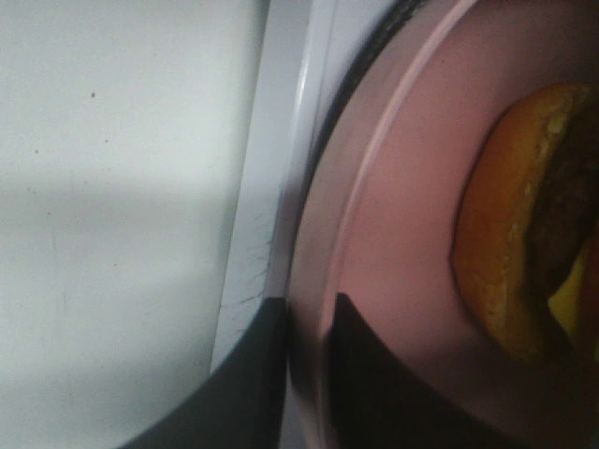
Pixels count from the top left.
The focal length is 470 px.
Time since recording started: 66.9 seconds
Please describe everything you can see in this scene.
A curved pink dish fills the right side of the view, with a toy-like burger resting in it. To the left is a pale, whitish surface with small dark specks and a raised strip along its edge. Dark, blurry shapes, likely the gripper's fingers, show at the bottom.
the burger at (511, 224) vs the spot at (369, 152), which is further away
The burger at (511, 224) is the more distant one.
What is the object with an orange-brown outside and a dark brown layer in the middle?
A burger, possibly a toy
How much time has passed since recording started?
66.9 seconds
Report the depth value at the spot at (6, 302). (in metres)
It's about 0.138 m away.
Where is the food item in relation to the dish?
The burger is in the pink dish.
